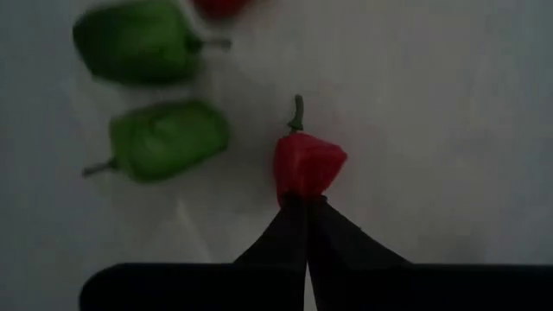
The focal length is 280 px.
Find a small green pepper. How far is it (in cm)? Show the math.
Position in the image: (169, 134)
Opposite edges: (142, 109), (164, 178)
Apparent size = sqrt((164 - 142)**2 + (178 - 109)**2) = 72 px
Actual size ~ 2.6 cm
Distance = focal length * actual size / apparent size = 280 * 2.6 / 72 = 10.1 cm
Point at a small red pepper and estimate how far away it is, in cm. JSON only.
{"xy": [309, 159], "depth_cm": 10.0}
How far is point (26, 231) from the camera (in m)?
0.12
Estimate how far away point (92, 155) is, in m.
0.12
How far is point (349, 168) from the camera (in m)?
0.13
